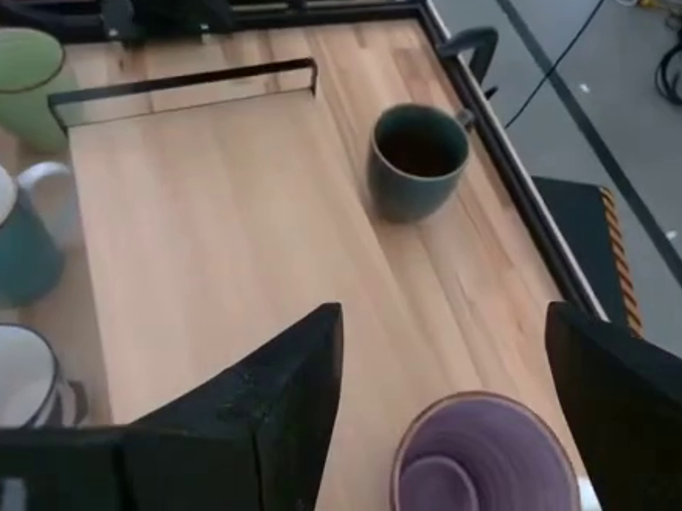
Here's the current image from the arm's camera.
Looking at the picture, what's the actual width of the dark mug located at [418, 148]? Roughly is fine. 4 in
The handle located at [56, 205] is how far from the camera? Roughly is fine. 19 in
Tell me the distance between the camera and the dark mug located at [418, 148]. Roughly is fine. 22 in
